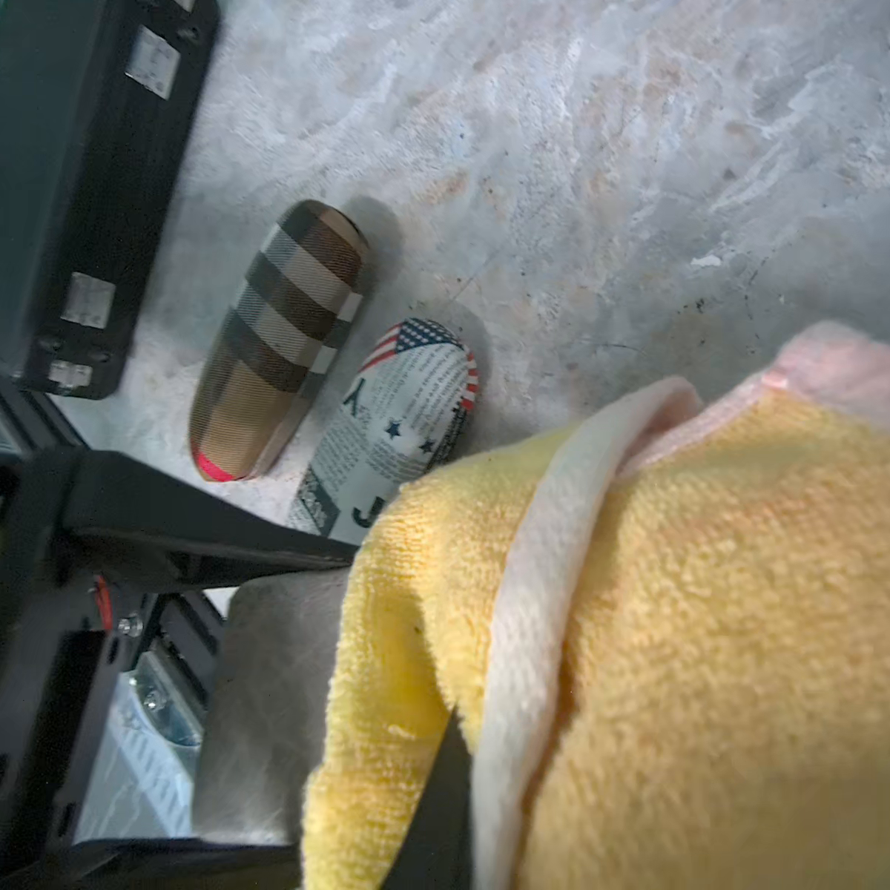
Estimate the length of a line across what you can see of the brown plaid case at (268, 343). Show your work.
Physical span ~ 6.0 cm
Opposite edges: (224, 321), (326, 371)
Span in pixels = sqrt((326 - 224)**2 + (371 - 321)**2) = 114 px
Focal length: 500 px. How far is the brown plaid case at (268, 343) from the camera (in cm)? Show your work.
Depth = focal length * physical span / span in pixels = 500 * 6.0 / 114 = 26.3 cm
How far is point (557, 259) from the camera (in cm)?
23.3
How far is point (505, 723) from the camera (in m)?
0.07
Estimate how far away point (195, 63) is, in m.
0.37
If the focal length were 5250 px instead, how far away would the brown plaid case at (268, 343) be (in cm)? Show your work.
Depth = focal length * physical span / span in pixels = 5250 * 6.0 / 114 = 276.3 cm
